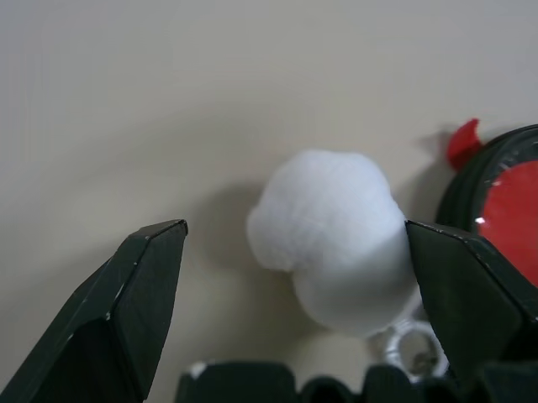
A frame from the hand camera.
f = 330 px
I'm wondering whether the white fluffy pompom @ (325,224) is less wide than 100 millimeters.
yes

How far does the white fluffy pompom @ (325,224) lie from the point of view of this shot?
9.2 centimeters, roughly.

